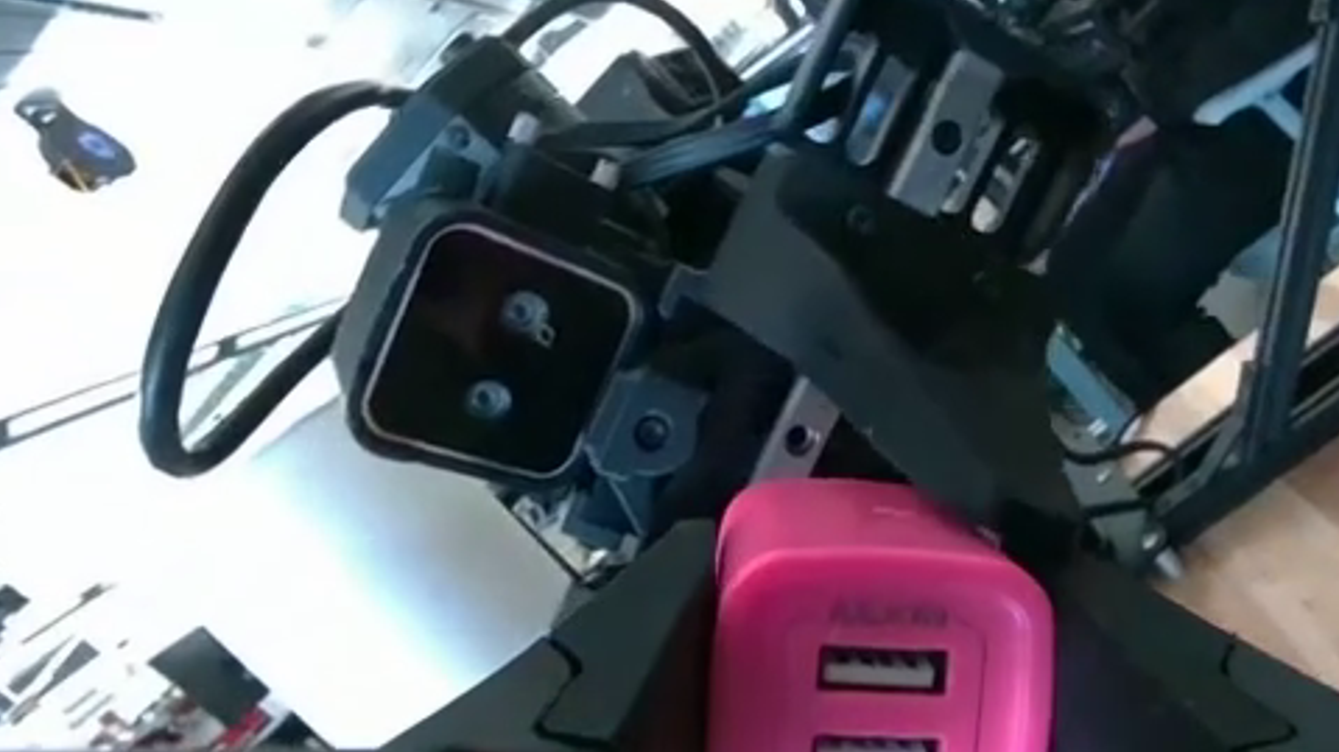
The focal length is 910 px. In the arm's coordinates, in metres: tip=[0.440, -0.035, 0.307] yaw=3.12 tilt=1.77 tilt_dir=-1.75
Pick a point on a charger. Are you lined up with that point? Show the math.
Charger: at (881, 675)
Going straight down, the gripper lands at: (872, 583)
Offset right in the image ≈ -0.001 m
Offset up in the image ≈ -0.028 m
Image right, in the arm's axes = (cos(yaw), sin(yaw)) = (cos(3.12), sin(3.12)) = (-1.000, 0.022)
Image up, in the arm's axes = (-sin(yaw), cos(yaw)) = (-0.022, -1.000)
Move = offset right * image right + offset up * image up = -0.001 * (-1.000, 0.022) + (-0.028) * (-0.022, -1.000) = (0.002, 0.028) m
New position = tip + move = (0.440, -0.035) + (0.002, 0.028) = (0.442, -0.007) m
Length of the move = sqrt(0.002^2 + 0.028^2) = 0.028 m
Lined up (within 0.02 m)? 0.028 >= 0.02, so no
